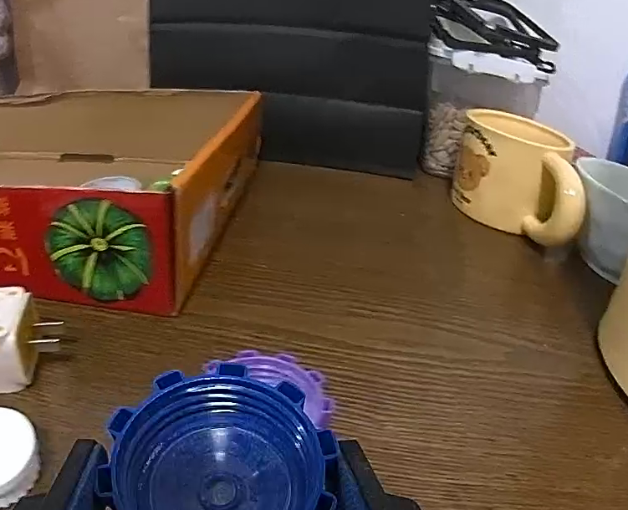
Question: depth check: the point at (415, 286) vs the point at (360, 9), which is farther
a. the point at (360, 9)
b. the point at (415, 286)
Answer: a

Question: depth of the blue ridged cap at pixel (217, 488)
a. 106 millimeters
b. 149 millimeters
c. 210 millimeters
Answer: a

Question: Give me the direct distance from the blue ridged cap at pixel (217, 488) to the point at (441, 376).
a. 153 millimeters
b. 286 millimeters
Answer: a

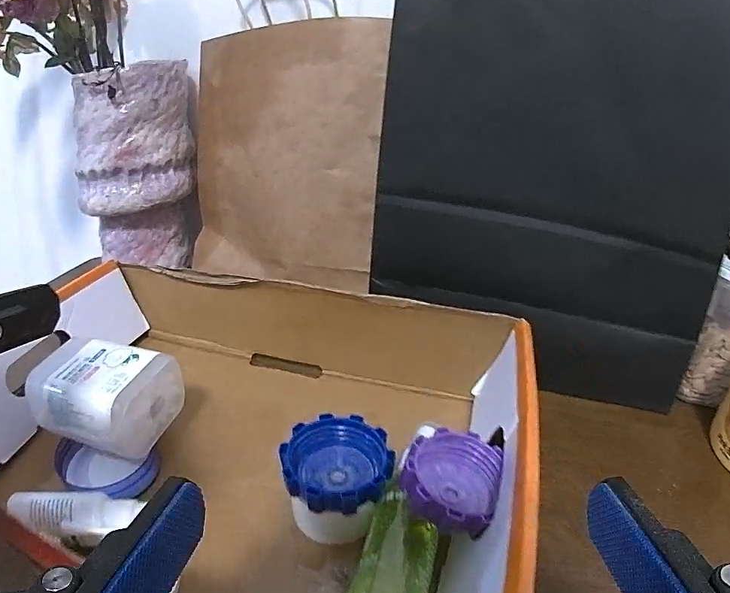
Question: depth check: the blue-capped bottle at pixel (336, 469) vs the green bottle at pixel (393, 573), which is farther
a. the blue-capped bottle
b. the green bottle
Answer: a

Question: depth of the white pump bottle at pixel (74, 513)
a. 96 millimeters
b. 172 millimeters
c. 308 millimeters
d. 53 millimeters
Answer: b

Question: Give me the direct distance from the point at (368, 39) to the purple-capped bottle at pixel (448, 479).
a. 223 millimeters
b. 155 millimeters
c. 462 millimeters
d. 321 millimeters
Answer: d

